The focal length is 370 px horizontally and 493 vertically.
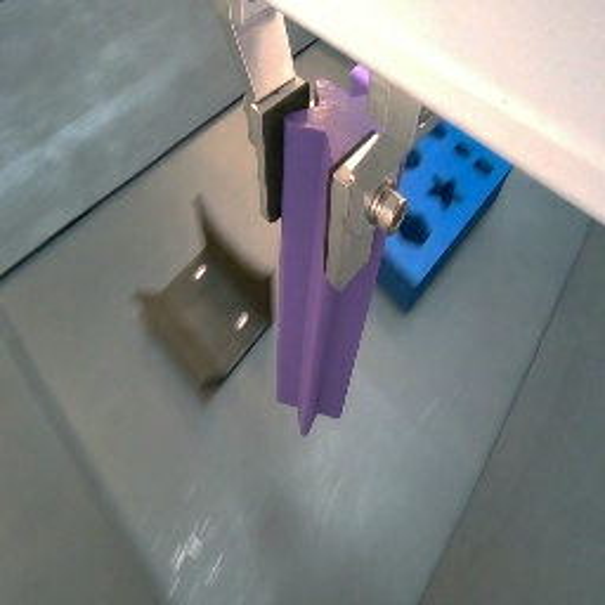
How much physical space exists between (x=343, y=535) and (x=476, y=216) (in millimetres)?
342

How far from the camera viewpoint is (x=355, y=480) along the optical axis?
37.1 cm

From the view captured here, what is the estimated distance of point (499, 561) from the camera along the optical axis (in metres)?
0.331

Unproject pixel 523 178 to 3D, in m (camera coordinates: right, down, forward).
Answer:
(0.347, -0.142, 0.557)

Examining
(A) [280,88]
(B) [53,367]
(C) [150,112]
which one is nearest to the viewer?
(A) [280,88]

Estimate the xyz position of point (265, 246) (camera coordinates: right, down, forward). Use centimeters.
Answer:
(-3.9, -5.5, 48.9)

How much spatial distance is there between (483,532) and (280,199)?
32.1 cm

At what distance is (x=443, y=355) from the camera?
16.95 inches

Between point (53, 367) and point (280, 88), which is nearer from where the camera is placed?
point (280, 88)

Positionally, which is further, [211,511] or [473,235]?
[473,235]

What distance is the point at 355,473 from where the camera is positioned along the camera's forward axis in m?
0.373

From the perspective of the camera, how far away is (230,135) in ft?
1.885

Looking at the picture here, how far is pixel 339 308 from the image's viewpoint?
0.556ft

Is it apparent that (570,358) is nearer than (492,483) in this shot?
No

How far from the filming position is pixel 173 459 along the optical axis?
0.374 metres

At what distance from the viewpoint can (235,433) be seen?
1.270 feet

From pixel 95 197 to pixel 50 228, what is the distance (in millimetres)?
63

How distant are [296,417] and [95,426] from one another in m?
0.212

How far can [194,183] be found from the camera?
0.532 metres

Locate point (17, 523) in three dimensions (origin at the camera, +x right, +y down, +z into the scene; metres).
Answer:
(-0.225, 0.134, 0.296)

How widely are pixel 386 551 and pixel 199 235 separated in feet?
1.170

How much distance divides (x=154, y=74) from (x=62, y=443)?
15.68 inches

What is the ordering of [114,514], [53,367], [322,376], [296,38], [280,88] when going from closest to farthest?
[280,88]
[322,376]
[114,514]
[53,367]
[296,38]
